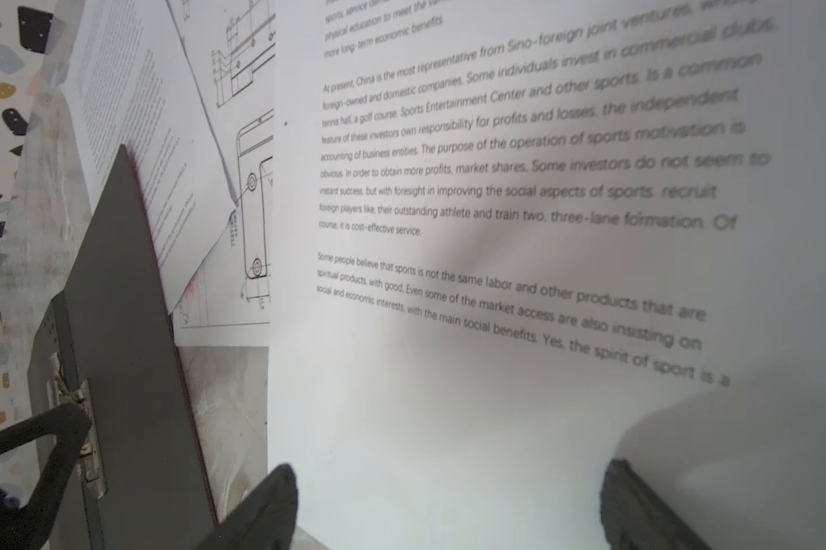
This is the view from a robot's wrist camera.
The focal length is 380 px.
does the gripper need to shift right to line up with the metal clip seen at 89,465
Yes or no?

no

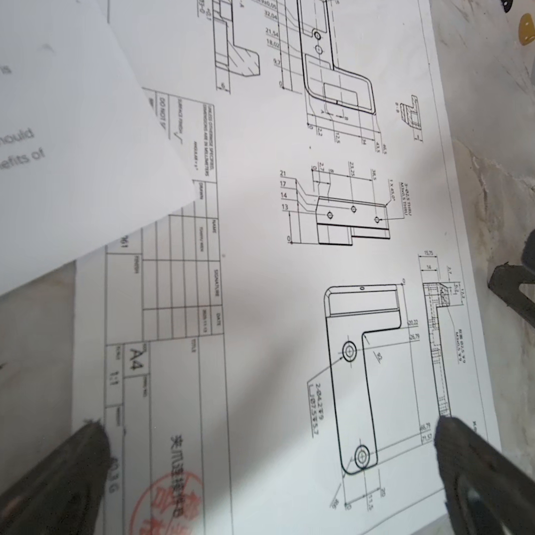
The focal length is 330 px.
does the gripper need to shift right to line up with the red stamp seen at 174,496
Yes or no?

no

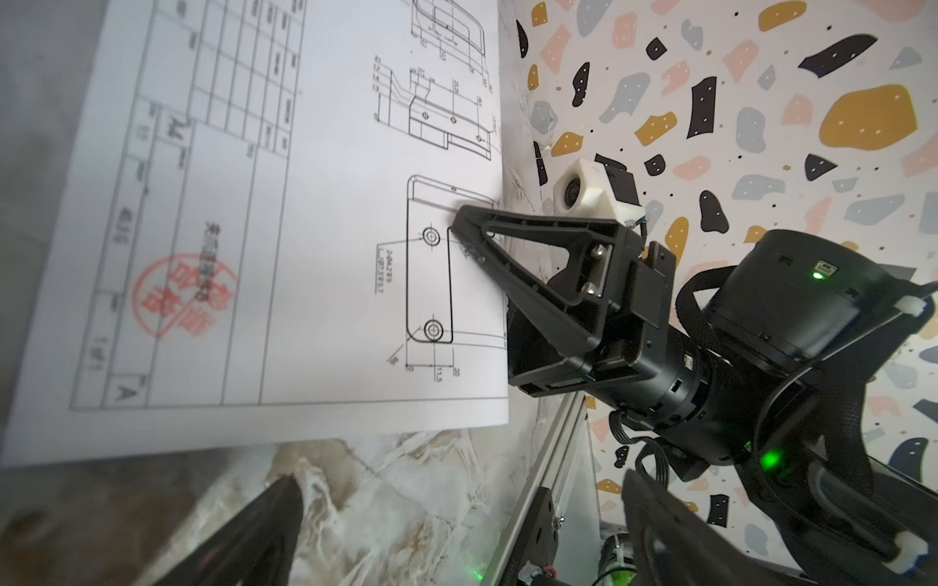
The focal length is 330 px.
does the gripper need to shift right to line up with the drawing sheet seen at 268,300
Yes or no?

no

